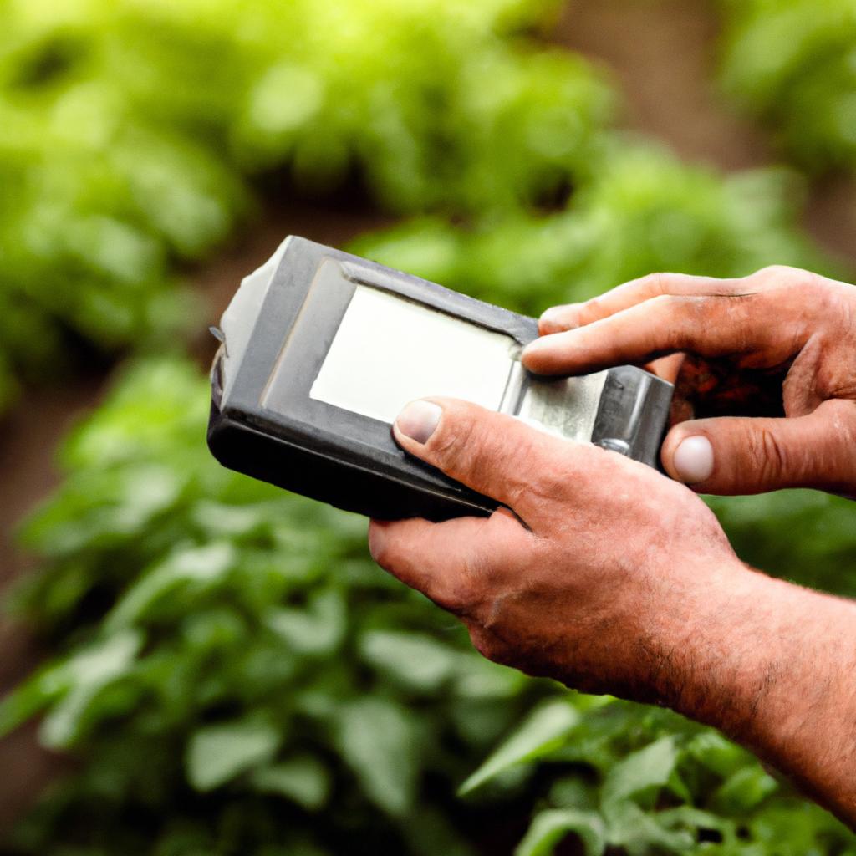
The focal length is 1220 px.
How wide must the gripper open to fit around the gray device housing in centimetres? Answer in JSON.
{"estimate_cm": 9.4}
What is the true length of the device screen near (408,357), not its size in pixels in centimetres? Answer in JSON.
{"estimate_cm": 7.2}
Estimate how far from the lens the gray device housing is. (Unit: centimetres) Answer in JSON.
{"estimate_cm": 45.6}
